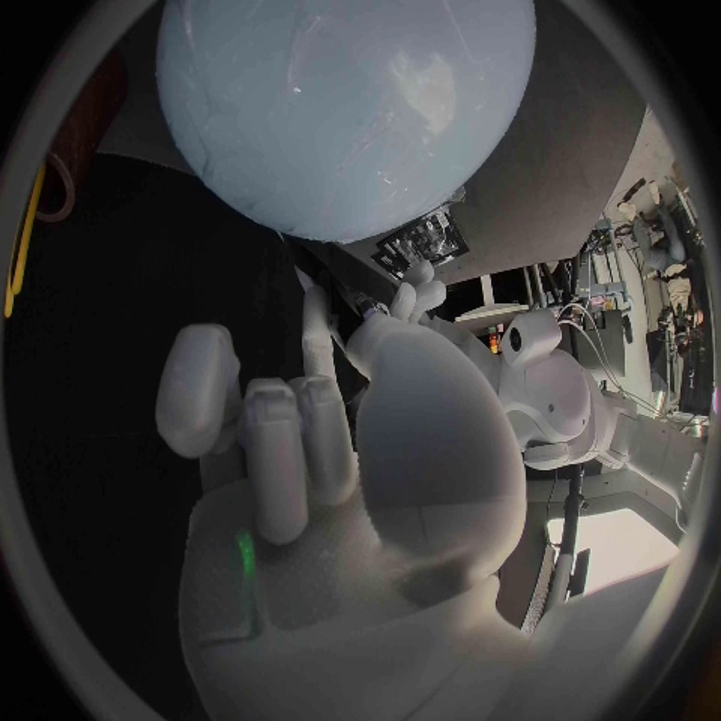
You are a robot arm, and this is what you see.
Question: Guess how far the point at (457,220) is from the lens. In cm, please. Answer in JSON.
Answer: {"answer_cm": 34.4}

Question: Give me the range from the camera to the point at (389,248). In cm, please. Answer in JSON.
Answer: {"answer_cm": 42.8}

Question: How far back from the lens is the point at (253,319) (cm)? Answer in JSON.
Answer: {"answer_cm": 57.2}

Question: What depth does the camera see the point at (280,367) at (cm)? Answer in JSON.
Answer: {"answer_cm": 64.9}

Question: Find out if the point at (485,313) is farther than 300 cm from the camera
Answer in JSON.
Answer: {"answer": false}

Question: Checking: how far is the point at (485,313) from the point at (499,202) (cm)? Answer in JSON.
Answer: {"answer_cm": 133.1}

